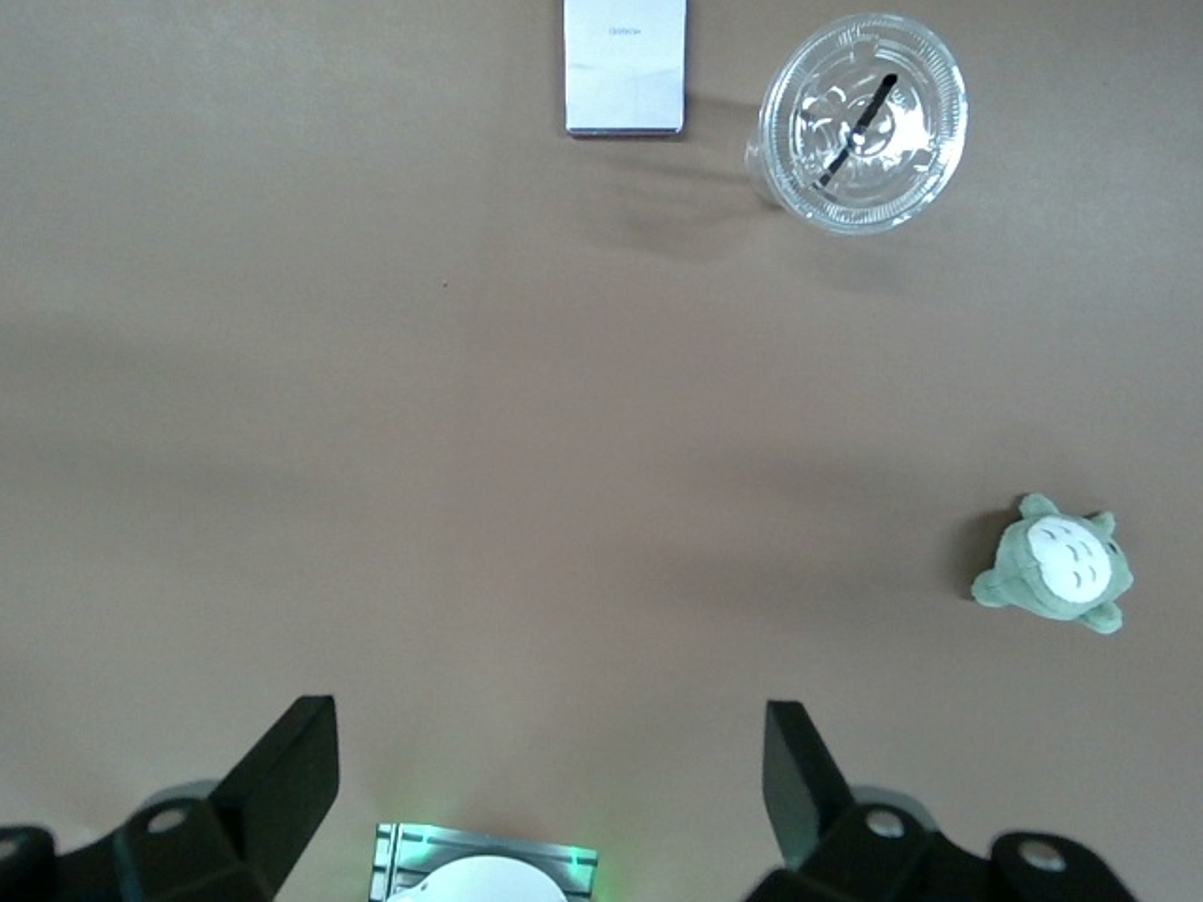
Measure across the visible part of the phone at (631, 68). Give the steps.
Actual size ≈ 7.5 cm
Endpoints: (564, 68), (685, 68)
Apparent size = 685 - 564 = 121 px
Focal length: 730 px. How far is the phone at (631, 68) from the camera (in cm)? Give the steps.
Distance = focal length × actual size / apparent size = 730 × 7.5 / 121 = 45.2 cm
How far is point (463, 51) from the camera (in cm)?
46.0
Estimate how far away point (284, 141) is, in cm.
47.2
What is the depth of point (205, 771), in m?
0.614
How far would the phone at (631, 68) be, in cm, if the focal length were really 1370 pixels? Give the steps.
Distance = focal length × actual size / apparent size = 1370 × 7.5 / 121 = 84.9 cm
